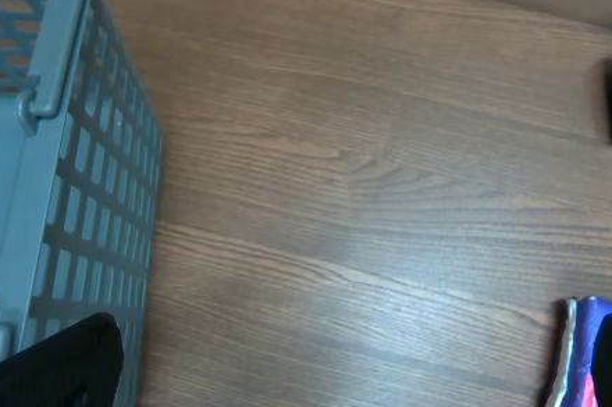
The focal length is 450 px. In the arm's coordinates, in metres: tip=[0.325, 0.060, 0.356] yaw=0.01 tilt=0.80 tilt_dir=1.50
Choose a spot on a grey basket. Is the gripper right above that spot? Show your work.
Grey basket: pixel (34, 138)
Spot straight below the gripper: (315, 338)
Gap right in the image ≈ -0.138 m
Gap up in the image ≈ 0.086 m
Image right, in the arm's axes = (cos(yaw), sin(yaw)) = (cos(0.01), sin(0.01)) = (1.000, 0.010)
Image up, in the arm's axes = (-sin(yaw), cos(yaw)) = (-0.010, 1.000)
Move = gap right * image right + gap up * image up = -0.138 * (1.000, 0.010) + 0.086 * (-0.010, 1.000) = (-0.139, 0.085) m
New position = tip + move = (0.325, 0.060) + (-0.139, 0.085) = (0.186, 0.145) m
Distance to move = sqrt((-0.139)^2 + 0.085^2) = 0.163 m
Lined up (within 0.02 m)? 0.163 >= 0.02, so no
